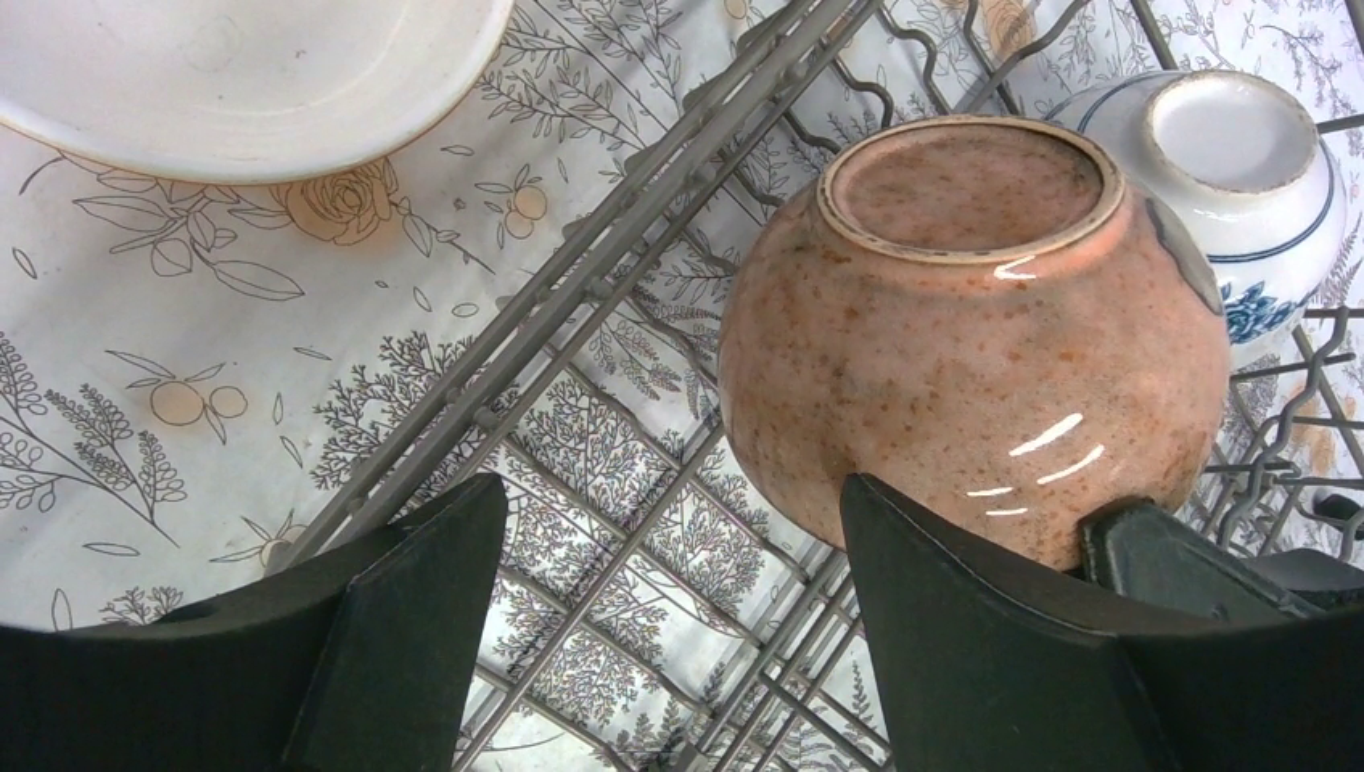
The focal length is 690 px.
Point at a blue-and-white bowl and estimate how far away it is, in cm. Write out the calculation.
Pixel: (1247, 177)
Edges: (1145, 72), (1318, 287)
Size in the image = sqrt((1318 - 1145)^2 + (287 - 72)^2) = 276 px
Actual size ≈ 8.6 cm
Depth = focal length * actual size / size in the image = 690 * 8.6 / 276 = 21.5 cm
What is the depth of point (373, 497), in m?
0.195
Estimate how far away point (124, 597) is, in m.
0.172
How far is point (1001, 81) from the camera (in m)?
0.281
